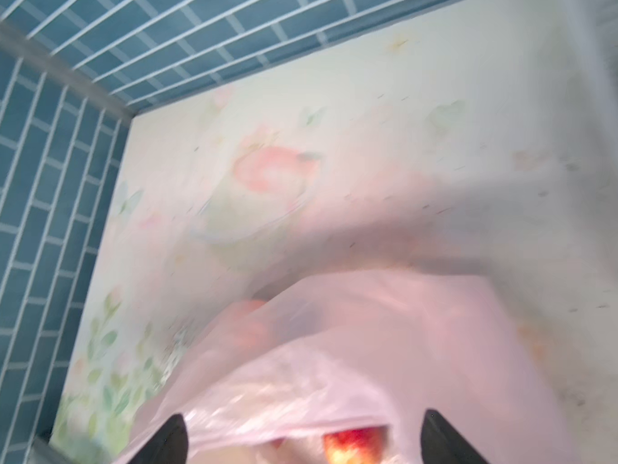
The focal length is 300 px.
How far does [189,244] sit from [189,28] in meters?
0.350

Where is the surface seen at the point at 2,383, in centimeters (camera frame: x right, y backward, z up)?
(-61.6, -56.4, -28.3)

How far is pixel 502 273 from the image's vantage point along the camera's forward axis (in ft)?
1.024

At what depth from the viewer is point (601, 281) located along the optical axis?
27.8 centimetres

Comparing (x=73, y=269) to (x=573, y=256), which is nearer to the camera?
(x=573, y=256)

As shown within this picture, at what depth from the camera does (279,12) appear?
0.492 metres

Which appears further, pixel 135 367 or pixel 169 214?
pixel 169 214

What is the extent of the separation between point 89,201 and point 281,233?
558 millimetres

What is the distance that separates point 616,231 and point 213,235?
493 millimetres

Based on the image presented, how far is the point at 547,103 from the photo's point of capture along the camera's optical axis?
33.9cm

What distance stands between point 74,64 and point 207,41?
34.0cm

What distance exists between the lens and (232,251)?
0.485 metres

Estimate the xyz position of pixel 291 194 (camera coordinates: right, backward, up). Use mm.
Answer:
(-28, -463, 52)

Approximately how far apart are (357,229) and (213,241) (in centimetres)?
25.4

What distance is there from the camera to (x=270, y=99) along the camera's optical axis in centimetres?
54.1

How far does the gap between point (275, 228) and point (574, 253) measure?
338mm

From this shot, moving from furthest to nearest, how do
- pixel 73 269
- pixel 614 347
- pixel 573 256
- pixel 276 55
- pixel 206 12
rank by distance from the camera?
pixel 73 269 → pixel 276 55 → pixel 206 12 → pixel 573 256 → pixel 614 347

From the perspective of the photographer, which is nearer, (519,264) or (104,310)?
(519,264)

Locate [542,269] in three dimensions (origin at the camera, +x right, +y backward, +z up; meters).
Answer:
(0.219, -0.299, -0.034)

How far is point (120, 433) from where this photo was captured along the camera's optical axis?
1.608 feet

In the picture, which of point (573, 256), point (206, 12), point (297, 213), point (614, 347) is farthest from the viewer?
point (206, 12)

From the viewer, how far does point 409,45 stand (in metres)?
0.438

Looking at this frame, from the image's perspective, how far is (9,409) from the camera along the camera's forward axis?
0.571m
